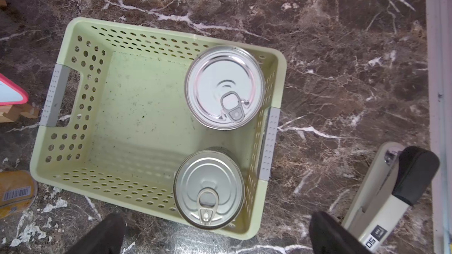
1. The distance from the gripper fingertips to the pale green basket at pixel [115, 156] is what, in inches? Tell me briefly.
My estimate: 11.2 inches.
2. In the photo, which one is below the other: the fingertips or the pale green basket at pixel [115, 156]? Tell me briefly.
The fingertips appear below the pale green basket at pixel [115, 156] in the photo.
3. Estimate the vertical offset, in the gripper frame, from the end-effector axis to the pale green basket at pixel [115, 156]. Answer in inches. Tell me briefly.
The gripper should go 4.6 inches down.
